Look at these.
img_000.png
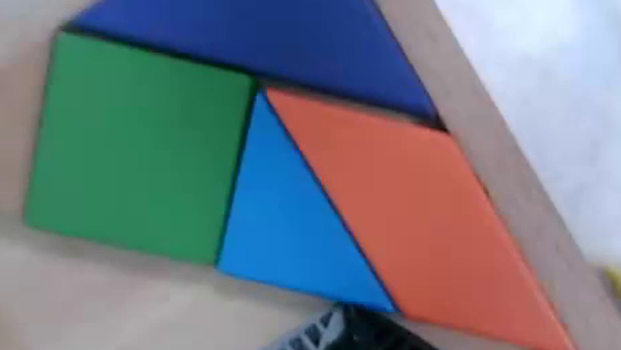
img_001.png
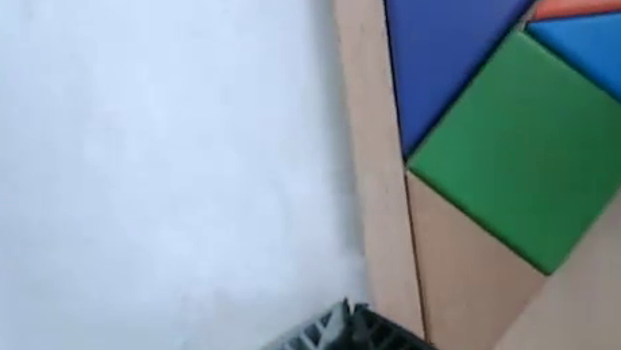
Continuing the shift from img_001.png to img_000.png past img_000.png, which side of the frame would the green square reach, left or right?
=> left
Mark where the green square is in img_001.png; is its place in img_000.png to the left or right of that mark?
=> left
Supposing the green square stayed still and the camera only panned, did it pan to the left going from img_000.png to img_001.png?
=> yes
